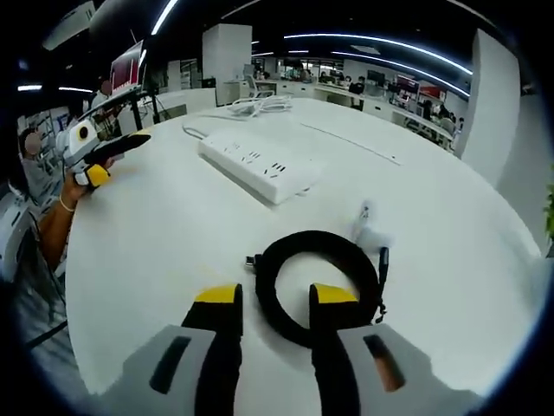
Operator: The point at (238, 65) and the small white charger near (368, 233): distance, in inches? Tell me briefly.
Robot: The distance is about 198.2 in.
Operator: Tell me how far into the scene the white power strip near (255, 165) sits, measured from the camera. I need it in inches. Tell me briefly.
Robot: Depth: 9.1 in.
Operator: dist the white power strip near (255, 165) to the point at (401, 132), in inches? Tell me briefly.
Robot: Approximately 28.6 in.
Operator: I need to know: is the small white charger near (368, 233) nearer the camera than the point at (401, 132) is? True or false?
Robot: True
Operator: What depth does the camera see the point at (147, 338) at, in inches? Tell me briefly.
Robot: Estimated at 3.4 in.
